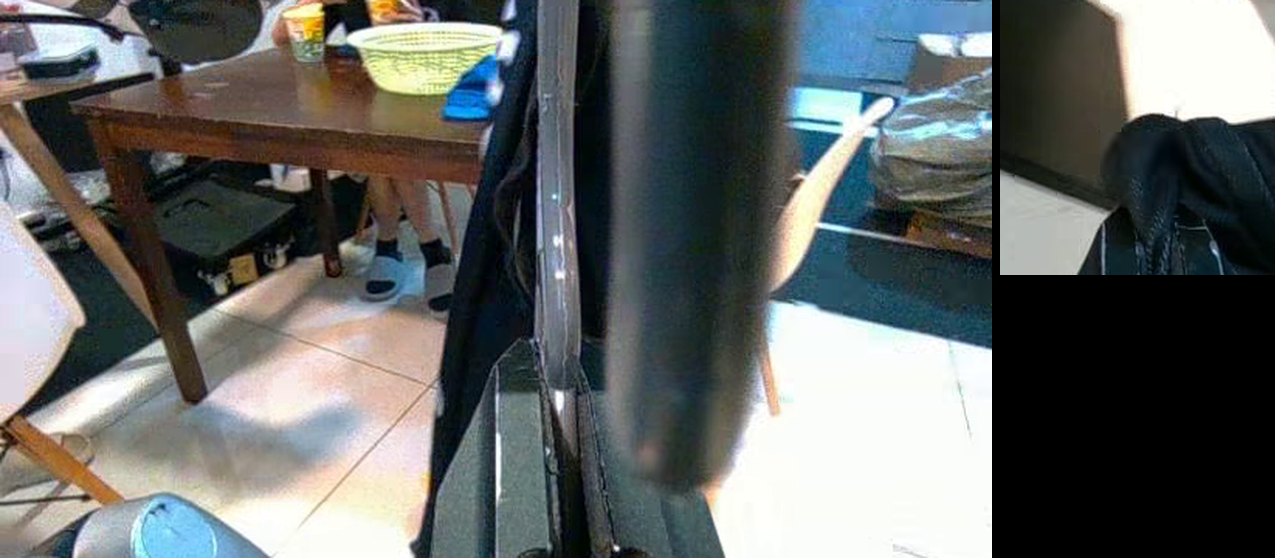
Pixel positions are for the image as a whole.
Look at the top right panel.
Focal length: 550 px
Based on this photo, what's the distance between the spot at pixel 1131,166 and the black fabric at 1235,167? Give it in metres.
Approx. 0.021 m.
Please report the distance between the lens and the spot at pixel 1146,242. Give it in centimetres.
Approx. 8.7 cm.
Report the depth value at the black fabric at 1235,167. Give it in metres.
Approx. 0.105 m.
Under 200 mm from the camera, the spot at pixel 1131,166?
Yes.
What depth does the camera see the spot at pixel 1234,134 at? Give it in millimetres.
Approx. 108 mm.
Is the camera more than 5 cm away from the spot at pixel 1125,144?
Yes.
